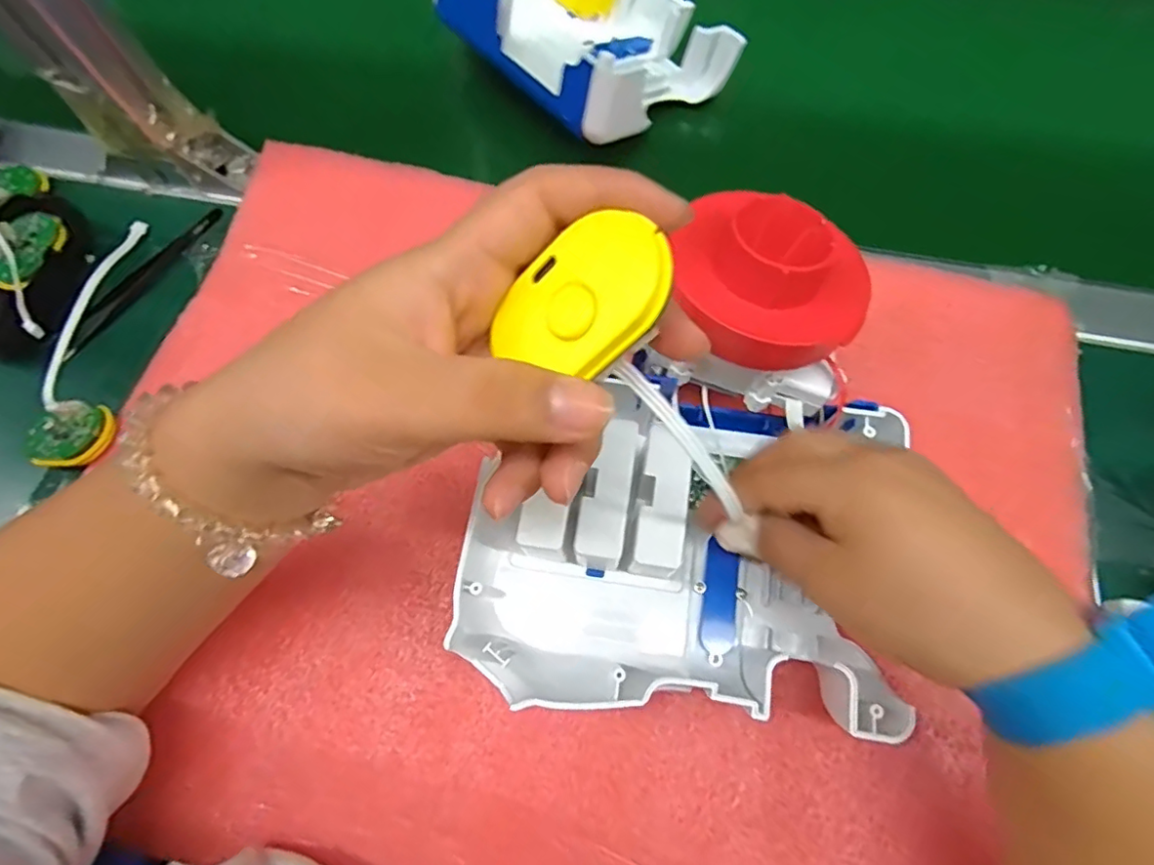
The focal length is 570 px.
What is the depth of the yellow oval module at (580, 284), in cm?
14.4
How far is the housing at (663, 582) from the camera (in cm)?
25.2
